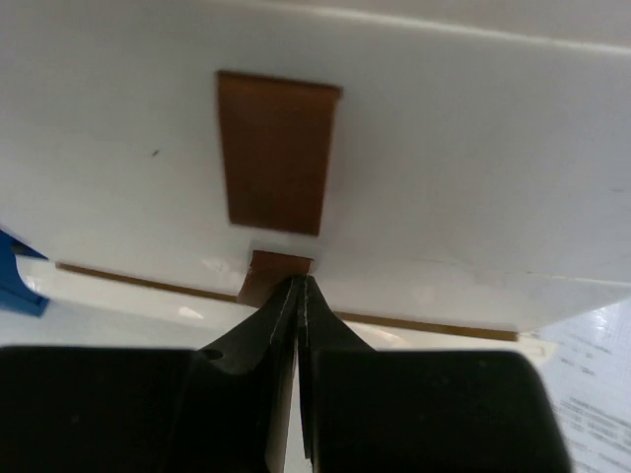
What's the camera's distance to the brown label seen at column 276, row 153?
(A) 0.7 inches
(B) 1.4 inches
(C) 3.1 inches
C
Depth check: which is nearer the camera, the spot at pixel column 93, row 33 or the spot at pixel column 566, row 236?
(A) the spot at pixel column 566, row 236
(B) the spot at pixel column 93, row 33
B
Given the spot at pixel column 22, row 343 and the spot at pixel column 119, row 225, return the one closer to the camera.
(A) the spot at pixel column 119, row 225
(B) the spot at pixel column 22, row 343
A
